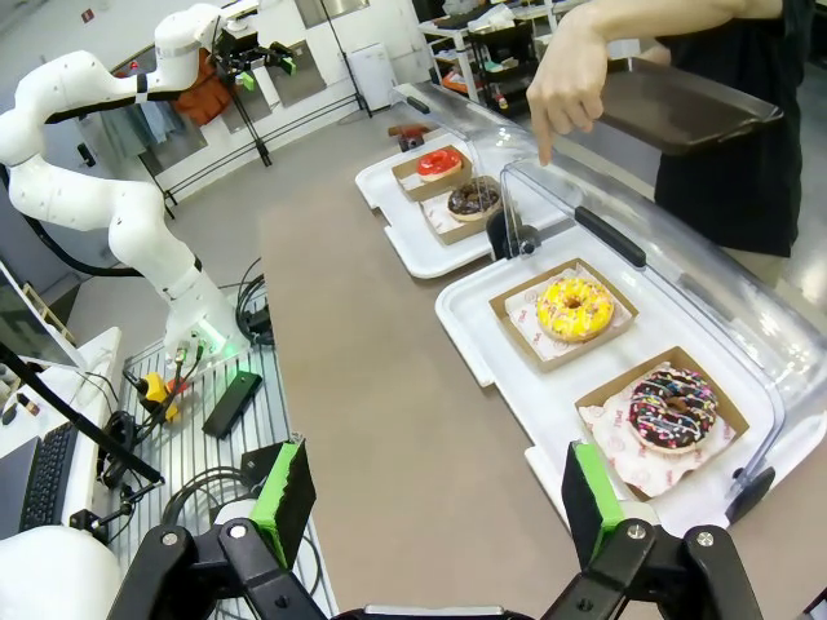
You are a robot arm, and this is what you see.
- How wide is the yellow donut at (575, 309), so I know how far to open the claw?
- about 9 centimeters
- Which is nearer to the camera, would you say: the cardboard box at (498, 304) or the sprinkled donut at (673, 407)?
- the sprinkled donut
